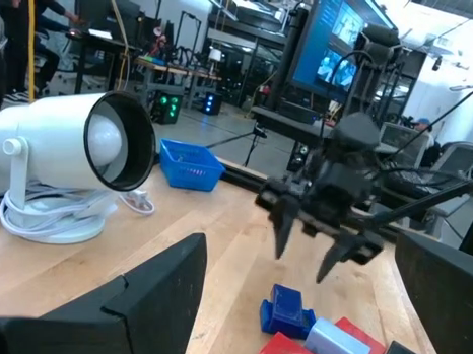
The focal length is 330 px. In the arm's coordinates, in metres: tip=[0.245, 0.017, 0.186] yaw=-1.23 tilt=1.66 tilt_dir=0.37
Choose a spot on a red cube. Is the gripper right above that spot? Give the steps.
Red cube: at (281, 348)
Spot straight below the gripper: below the image
Error right in the image ≈ 0.054 m
Error up in the image ≈ 0.149 m
Image right, in the arm's axes = (cos(yaw), sin(yaw)) = (cos(-1.23), sin(-1.23)) = (0.334, -0.942)
Image up, in the arm's axes = (-sin(yaw), cos(yaw)) = (0.942, 0.334)
Move = error right × image right + error up × image up = 0.054 × (0.334, -0.942) + 0.149 × (0.942, 0.334) = (0.158, -0.001) m
Target = tip + move = (0.245, 0.017) + (0.158, -0.001) = (0.403, 0.016) m
Length of the move = √(0.158² + (-0.001)²) = 0.158 m
Lined up (within 0.02 m)? 0.158 ≥ 0.02, so no
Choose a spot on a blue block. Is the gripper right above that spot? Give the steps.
Blue block: at (290, 320)
Spot straight below the gripper: below the image
Error right in the image ≈ 0.064 m
Error up in the image ≈ 0.189 m
Image right, in the arm's axes = (cos(yaw), sin(yaw)) = (cos(-1.23), sin(-1.23)) = (0.334, -0.942)
Image up, in the arm's axes = (-sin(yaw), cos(yaw)) = (0.942, 0.334)
Move = error right × image right + error up × image up = 0.064 × (0.334, -0.942) + 0.189 × (0.942, 0.334) = (0.199, 0.003) m
Target = tip + move = (0.245, 0.017) + (0.199, 0.003) = (0.444, 0.020) m
Length of the move = √(0.199² + 0.003²) = 0.199 m
Lined up (within 0.02 m)? 0.199 ≥ 0.02, so no
